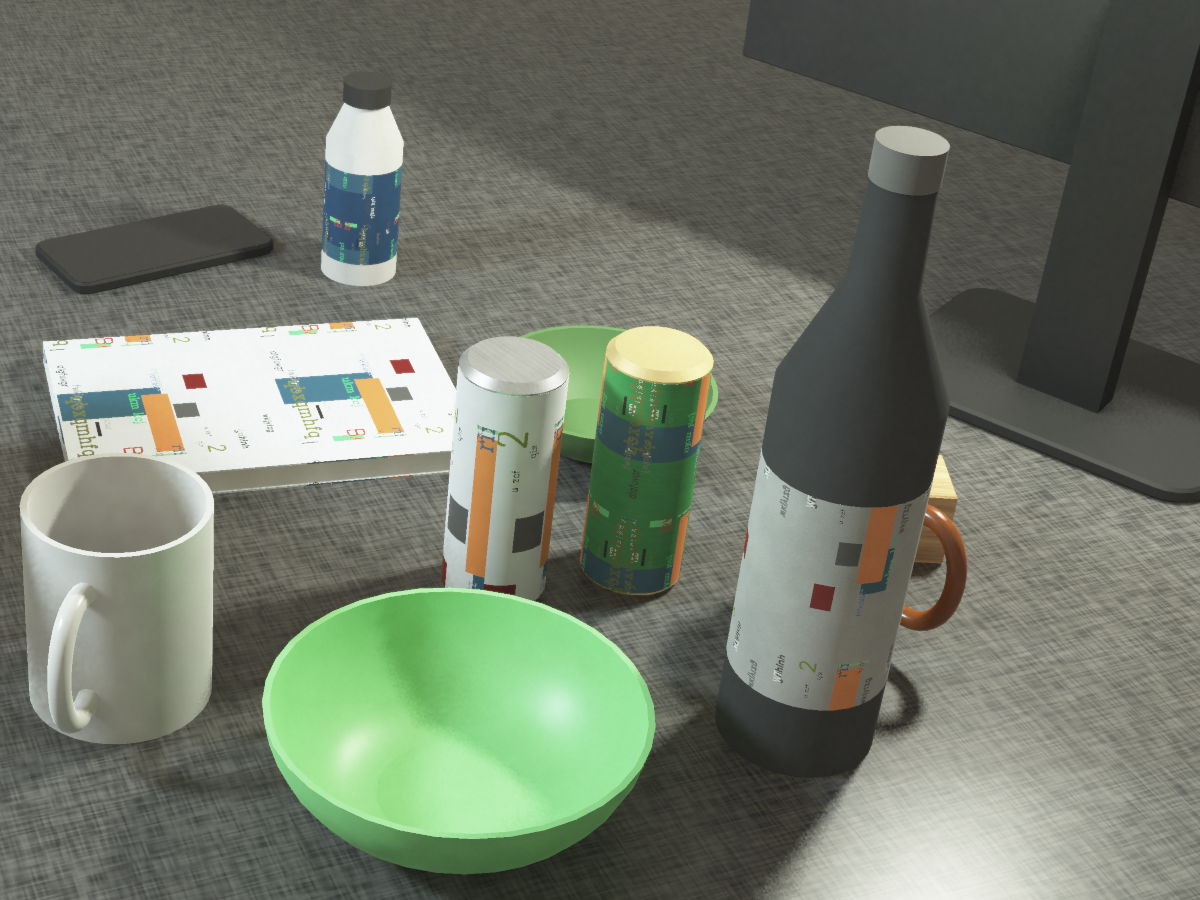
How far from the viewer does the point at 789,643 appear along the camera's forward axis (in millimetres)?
891

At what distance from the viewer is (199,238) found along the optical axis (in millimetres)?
1308

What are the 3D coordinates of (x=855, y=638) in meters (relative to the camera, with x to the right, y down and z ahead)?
(0.113, 0.083, 0.887)

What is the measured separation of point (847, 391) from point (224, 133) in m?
0.777

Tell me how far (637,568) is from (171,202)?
0.520 metres

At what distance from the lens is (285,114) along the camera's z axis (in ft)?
4.978

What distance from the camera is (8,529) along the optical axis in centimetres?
102.5

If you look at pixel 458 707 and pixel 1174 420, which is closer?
pixel 458 707

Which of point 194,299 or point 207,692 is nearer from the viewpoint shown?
point 207,692

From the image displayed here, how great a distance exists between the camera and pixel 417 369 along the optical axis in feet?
3.870

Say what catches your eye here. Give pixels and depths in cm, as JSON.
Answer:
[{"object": "phone", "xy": [153, 248], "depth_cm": 128.9}, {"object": "bowl", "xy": [457, 727], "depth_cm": 92.2}]

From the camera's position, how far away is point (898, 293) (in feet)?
2.693

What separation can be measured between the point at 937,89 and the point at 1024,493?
262 mm

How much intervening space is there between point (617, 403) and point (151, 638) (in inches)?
9.93

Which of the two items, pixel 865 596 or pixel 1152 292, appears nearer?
pixel 865 596

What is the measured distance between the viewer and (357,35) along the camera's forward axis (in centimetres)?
167.5

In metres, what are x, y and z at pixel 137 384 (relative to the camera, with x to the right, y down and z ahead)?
(-0.261, -0.037, 1.131)

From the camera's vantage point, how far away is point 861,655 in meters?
0.894
